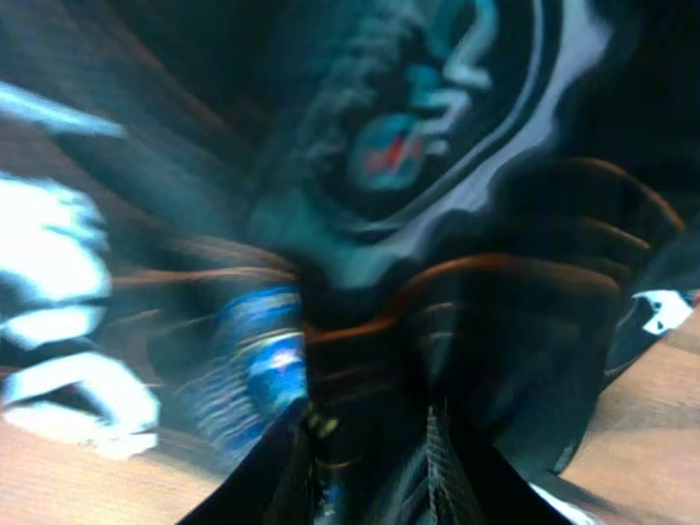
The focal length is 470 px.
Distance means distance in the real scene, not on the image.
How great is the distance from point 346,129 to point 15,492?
0.207m

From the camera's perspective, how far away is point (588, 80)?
0.093 metres

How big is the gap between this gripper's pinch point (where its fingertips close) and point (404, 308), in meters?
0.037

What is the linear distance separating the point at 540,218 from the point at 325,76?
0.191ft

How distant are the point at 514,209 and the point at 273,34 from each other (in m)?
0.066

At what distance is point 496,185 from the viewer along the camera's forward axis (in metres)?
0.108

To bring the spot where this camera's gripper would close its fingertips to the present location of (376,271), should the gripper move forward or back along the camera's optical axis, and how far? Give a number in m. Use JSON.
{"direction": "forward", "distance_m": 0.027}

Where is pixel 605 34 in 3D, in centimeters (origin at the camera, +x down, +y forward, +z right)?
(-4.4, 8.8, 4.9)

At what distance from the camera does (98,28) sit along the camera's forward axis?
107 mm

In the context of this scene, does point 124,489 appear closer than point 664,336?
No

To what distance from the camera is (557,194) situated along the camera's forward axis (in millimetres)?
106

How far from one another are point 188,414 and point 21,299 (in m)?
0.062

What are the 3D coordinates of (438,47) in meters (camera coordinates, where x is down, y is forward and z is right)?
(-0.043, 0.094, 0.018)

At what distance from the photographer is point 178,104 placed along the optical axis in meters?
0.114

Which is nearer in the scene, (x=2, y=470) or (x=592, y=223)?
(x=592, y=223)

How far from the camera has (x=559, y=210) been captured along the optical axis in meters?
0.107

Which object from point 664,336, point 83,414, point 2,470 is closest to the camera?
point 664,336

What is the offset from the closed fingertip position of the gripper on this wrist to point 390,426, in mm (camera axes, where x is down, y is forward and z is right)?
(7, 25, 7)

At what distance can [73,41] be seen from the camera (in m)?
0.109

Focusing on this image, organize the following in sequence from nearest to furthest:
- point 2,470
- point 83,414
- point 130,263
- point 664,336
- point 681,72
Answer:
point 681,72 < point 664,336 < point 130,263 < point 83,414 < point 2,470

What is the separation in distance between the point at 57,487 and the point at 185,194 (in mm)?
147

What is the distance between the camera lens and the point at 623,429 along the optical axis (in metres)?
0.131

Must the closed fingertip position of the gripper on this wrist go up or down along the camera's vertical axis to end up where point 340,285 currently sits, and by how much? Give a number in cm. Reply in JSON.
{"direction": "up", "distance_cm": 2.8}

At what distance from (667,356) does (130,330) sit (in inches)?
5.92

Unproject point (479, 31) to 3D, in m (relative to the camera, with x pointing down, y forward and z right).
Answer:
(-0.045, 0.091, 0.025)

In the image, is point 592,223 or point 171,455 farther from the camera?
point 171,455

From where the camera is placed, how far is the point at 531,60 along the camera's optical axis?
92 mm
